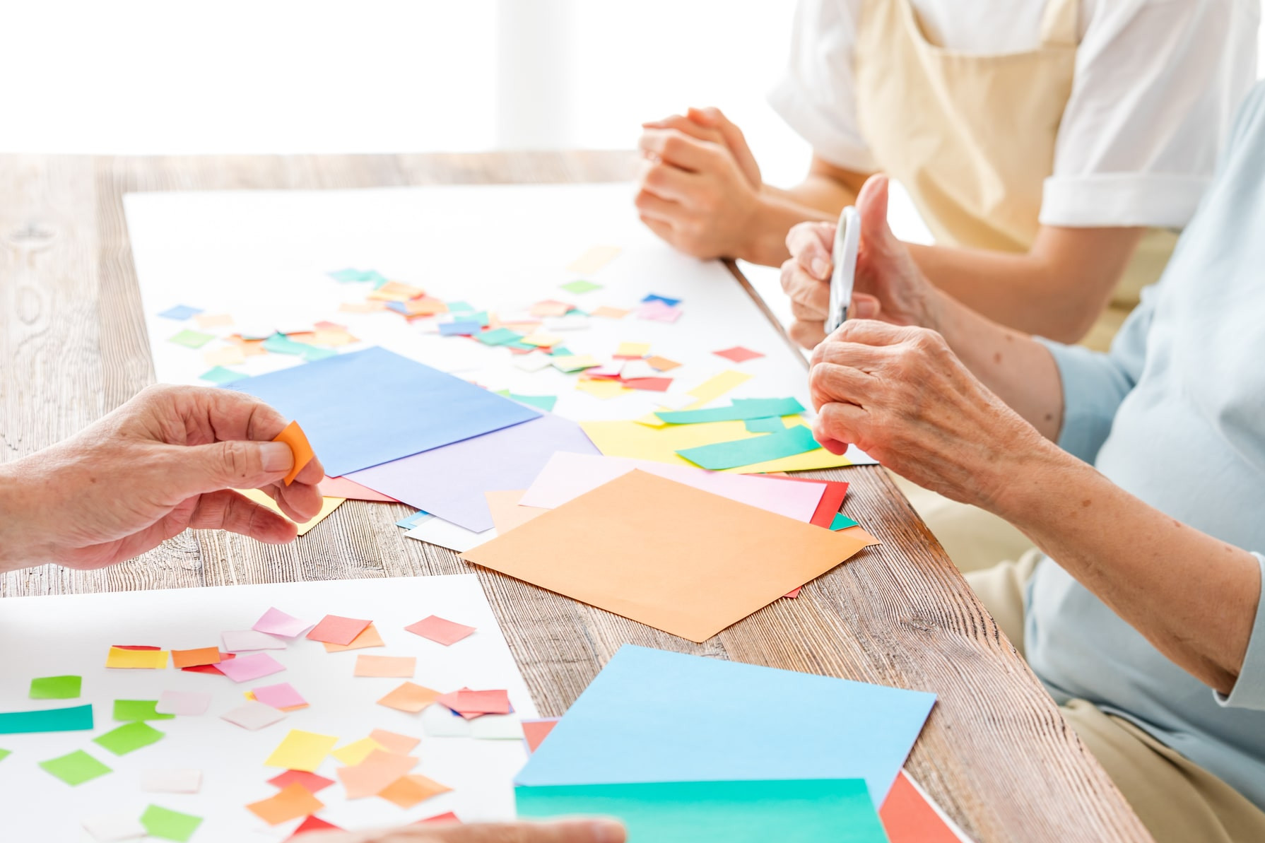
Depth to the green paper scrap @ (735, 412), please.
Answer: 1.34 meters
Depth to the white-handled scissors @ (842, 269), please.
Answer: 1.37 meters
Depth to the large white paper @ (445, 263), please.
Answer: 1.55 meters
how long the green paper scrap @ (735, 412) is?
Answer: 0.10 meters
